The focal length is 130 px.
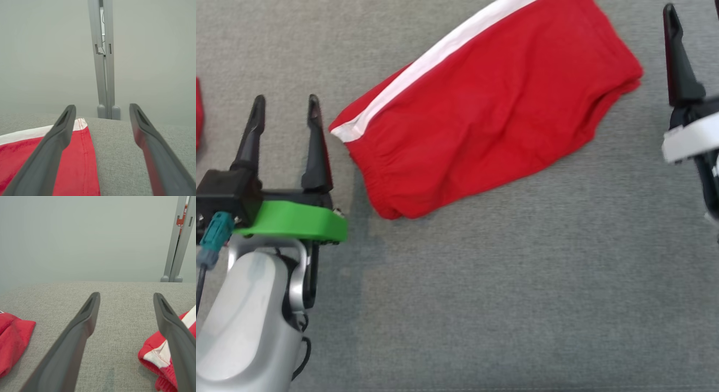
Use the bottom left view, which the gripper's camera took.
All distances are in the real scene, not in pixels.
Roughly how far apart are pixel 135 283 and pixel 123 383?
0.771 feet

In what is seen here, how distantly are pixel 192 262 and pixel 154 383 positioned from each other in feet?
1.92

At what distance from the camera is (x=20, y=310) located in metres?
0.29

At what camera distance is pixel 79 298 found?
293mm

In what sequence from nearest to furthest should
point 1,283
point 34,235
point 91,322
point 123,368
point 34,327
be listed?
point 91,322, point 123,368, point 34,327, point 34,235, point 1,283

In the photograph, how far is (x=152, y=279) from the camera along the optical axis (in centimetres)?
62.0

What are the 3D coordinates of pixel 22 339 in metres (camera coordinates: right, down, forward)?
(-0.104, 0.064, 0.207)

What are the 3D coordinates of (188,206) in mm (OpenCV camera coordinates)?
(329, -325, 422)

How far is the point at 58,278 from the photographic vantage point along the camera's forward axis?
28.27 inches

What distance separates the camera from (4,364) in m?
0.17

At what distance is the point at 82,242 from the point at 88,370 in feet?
1.72

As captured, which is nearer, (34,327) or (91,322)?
(91,322)

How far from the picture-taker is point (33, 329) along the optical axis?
23.5cm

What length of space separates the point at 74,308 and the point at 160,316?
20.3 centimetres

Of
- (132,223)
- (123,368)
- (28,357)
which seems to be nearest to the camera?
(123,368)

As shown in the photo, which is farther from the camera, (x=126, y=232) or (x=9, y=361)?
(x=126, y=232)

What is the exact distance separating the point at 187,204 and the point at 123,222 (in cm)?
24.4

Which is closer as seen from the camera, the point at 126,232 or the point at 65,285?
the point at 65,285

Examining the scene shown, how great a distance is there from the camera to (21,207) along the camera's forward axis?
0.55 metres

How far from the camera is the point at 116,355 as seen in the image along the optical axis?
175 millimetres

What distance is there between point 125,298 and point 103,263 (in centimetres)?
37.9

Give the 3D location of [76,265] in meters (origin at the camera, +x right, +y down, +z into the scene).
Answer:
(-0.098, -0.135, 0.655)

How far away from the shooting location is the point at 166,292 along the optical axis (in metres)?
0.28
